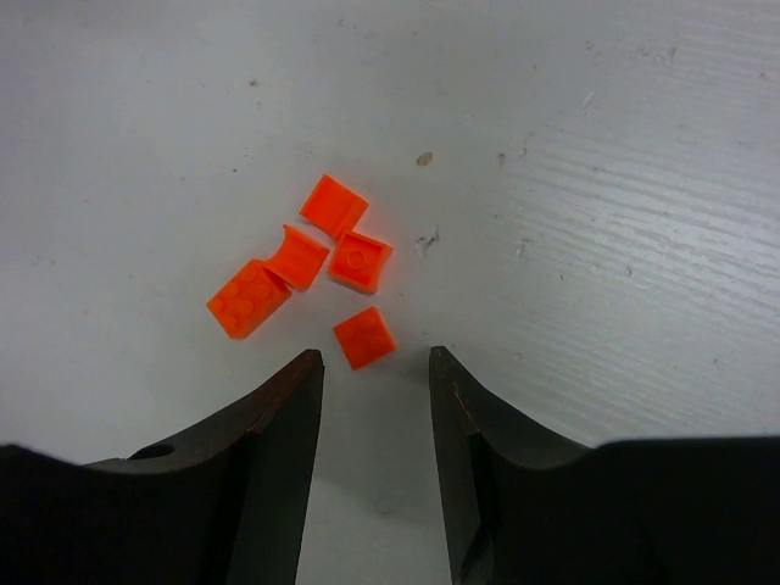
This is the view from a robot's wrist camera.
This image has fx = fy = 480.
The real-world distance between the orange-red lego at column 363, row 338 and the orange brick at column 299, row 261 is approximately 1.3in.
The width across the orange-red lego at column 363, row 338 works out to 0.6in.
